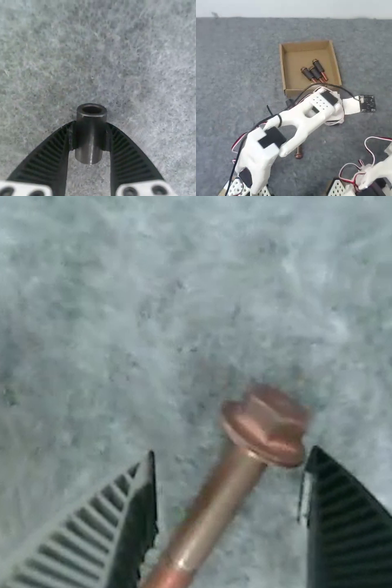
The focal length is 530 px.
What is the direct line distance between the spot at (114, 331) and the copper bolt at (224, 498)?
In the real scene, the spot at (114, 331) and the copper bolt at (224, 498) are separated by 4.4 cm, point to point.
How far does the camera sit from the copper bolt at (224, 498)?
In camera coordinates, the copper bolt at (224, 498) has a depth of 11.4 cm.
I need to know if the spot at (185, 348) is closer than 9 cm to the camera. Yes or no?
No.
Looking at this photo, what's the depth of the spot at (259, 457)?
The distance from the camera to the spot at (259, 457) is 10.9 cm.
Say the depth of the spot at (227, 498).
Along the camera's viewing axis, the spot at (227, 498) is 11.4 cm out.
